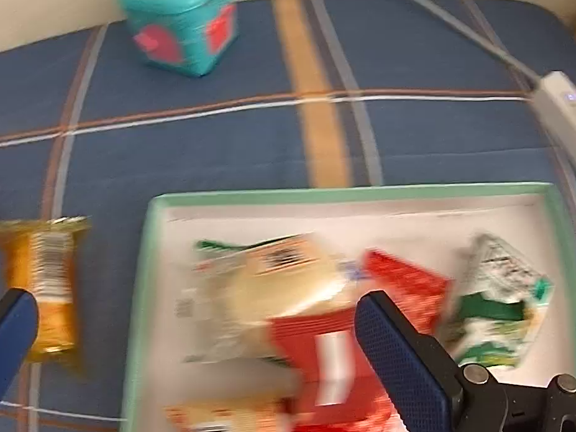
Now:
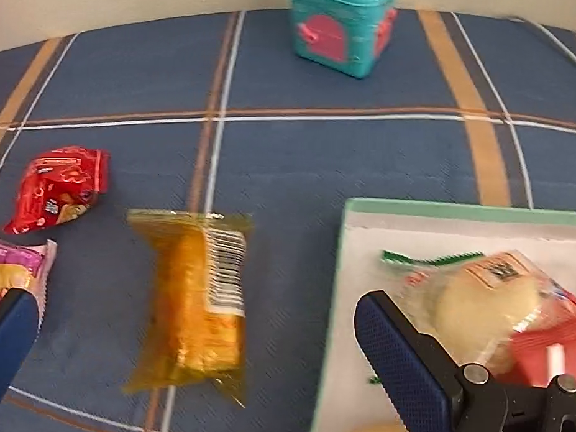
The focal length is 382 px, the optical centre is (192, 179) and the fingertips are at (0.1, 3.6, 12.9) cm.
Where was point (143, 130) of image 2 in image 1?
[13, 150]
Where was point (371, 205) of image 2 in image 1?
[182, 199]
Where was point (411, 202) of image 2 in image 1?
[224, 193]
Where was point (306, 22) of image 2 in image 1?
[141, 32]
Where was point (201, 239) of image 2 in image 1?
[28, 243]
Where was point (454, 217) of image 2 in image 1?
[277, 203]
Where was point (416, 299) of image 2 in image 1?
[200, 286]
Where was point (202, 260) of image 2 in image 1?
[29, 260]
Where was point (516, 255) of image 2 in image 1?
[310, 238]
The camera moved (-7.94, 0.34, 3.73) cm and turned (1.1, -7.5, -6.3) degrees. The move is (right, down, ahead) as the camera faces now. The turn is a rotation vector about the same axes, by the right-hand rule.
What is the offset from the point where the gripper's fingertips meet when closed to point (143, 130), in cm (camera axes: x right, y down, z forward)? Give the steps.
In image 1: (13, 150)
Lens distortion: too large to triangulate
Estimated depth ≈ 30.4 cm
Right of the camera = (x − centre x) × depth / focal length = (143 − 192) × 30.4 / 382 = -3.9 cm
Down from the camera = (y − centre y) × depth / focal length = (130 − 179) × 30.4 / 382 = -3.9 cm
Offset = (right, down, depth) − fingertips = (-3.9, -3.9, 30.4) − (0.1, 3.6, 12.9) = (-4.0, -7.5, 17.5) cm
Is that point where the fingertips would close? no
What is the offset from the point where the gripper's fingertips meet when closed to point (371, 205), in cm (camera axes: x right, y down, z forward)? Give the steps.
In image 1: (182, 199)
Lens distortion: too large to triangulate
Estimated depth ≈ 19.9 cm
Right of the camera ≈ 10.1 cm
Down from the camera ≈ 1.5 cm
Offset = (right, down, depth) − fingertips = (10.1, 1.5, 19.9) − (0.1, 3.6, 12.9) = (10.0, -2.1, 7.0) cm
Is that point where the fingertips would close? no
